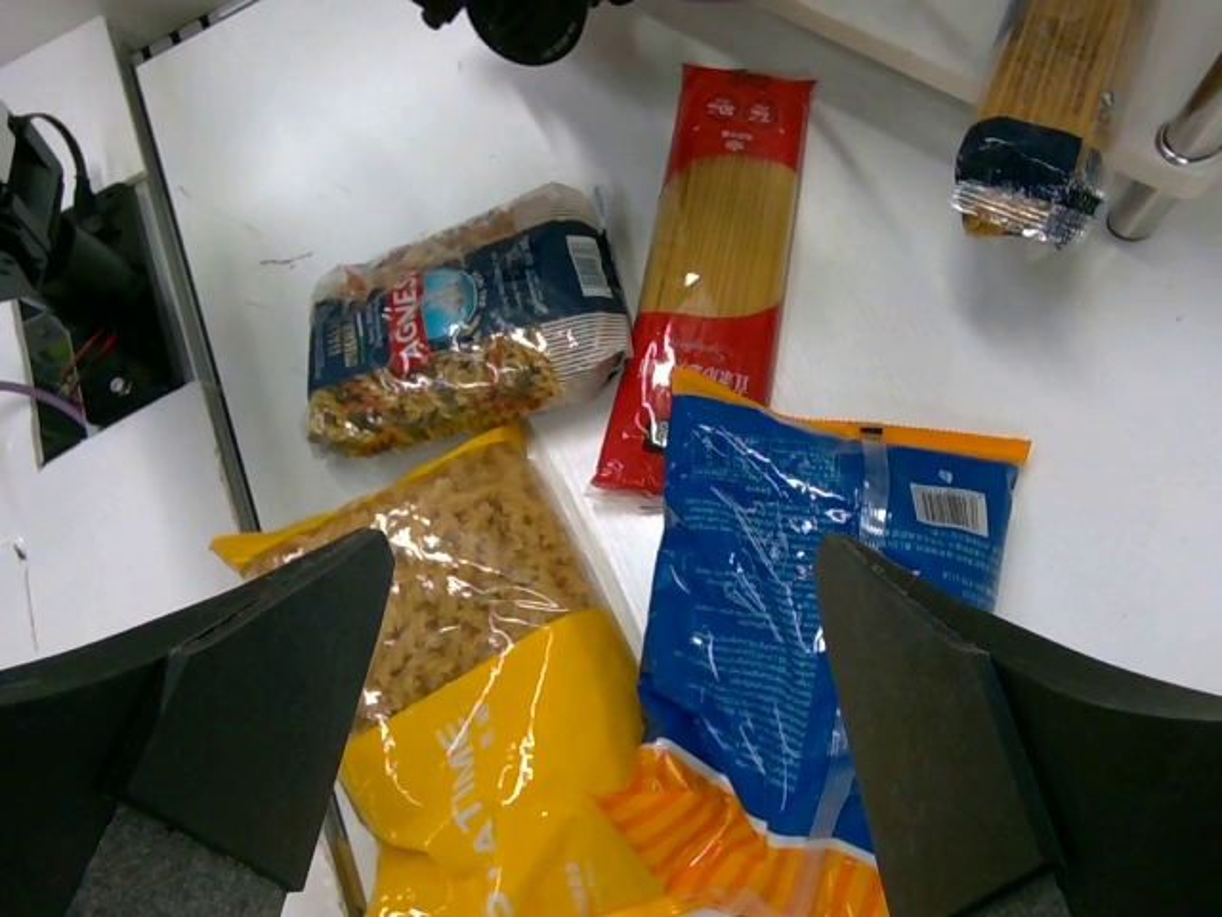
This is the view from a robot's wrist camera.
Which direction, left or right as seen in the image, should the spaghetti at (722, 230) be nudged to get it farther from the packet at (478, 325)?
right

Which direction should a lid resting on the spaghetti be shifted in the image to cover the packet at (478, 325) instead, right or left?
left

